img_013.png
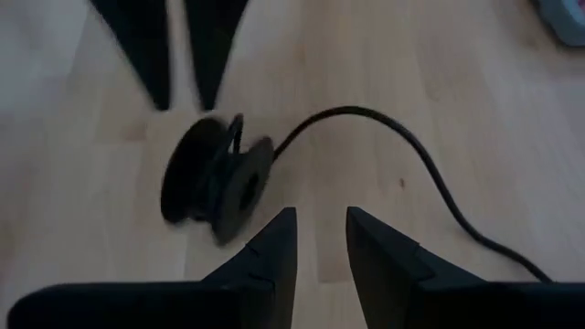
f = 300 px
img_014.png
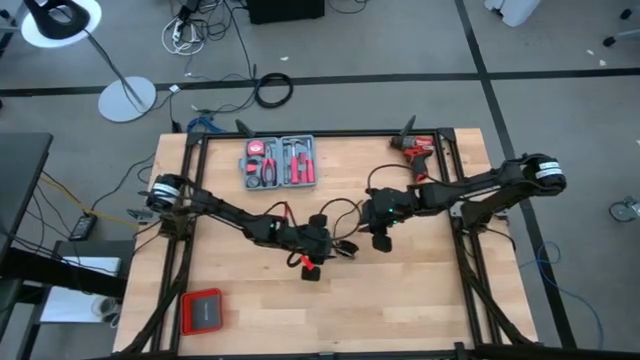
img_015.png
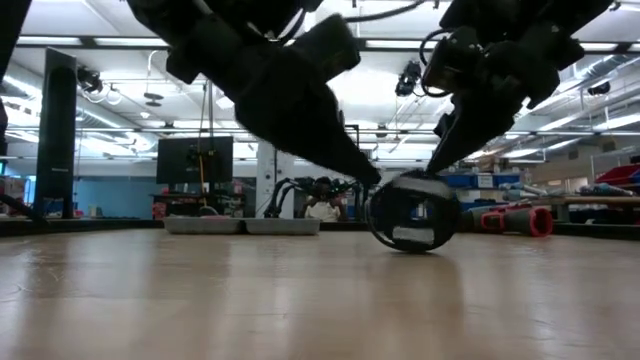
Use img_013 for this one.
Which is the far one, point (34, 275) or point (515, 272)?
point (34, 275)
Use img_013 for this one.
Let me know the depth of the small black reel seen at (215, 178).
6.0 in
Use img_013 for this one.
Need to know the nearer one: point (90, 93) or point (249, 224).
point (249, 224)
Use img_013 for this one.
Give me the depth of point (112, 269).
7.8 in
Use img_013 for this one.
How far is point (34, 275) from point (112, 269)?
2.3 in
